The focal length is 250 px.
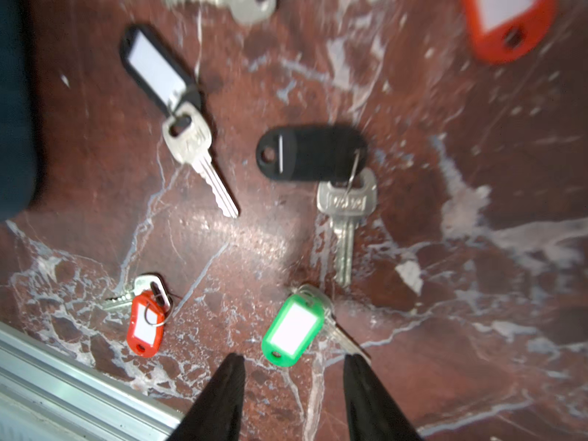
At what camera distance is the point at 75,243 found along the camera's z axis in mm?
154

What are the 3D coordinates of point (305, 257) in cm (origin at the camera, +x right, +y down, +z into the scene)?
(0.6, 1.7, 12.4)

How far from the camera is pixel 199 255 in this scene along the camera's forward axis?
13.6cm

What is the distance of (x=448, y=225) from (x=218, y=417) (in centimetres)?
10.6

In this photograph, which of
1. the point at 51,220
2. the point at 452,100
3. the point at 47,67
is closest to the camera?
the point at 452,100

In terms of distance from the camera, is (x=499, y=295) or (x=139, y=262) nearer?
(x=499, y=295)

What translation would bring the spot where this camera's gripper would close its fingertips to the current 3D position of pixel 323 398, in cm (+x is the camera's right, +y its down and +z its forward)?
(1.7, 4.5, 4.8)

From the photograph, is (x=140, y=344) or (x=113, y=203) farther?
(x=140, y=344)

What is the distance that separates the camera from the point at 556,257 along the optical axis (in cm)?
10.0

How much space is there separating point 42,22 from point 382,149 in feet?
0.57

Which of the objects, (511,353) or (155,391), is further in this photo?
(155,391)

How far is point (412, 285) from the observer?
0.379 feet

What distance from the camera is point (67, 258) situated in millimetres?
159

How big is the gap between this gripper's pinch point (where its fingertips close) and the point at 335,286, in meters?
0.04

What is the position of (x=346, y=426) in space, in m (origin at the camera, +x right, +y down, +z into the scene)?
(0.031, 0.113, 0.145)

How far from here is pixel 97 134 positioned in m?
0.13

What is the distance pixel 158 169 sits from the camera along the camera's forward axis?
0.422 ft

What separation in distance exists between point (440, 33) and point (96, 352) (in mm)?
261

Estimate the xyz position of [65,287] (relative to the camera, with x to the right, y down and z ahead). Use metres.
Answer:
(-0.154, 0.042, 0.166)

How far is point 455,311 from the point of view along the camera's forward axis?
0.375ft

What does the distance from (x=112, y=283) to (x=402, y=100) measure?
187 millimetres

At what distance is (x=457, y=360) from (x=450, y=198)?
75 millimetres

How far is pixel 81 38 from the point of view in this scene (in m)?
0.12

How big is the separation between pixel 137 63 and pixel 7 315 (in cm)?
21.2

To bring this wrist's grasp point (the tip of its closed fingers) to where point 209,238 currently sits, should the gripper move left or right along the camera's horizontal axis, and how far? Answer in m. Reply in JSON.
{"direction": "left", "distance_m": 0.046}

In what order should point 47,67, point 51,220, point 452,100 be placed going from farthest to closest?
1. point 51,220
2. point 47,67
3. point 452,100

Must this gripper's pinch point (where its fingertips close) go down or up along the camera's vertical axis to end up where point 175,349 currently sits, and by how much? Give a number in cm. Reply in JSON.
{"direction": "down", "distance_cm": 2.6}
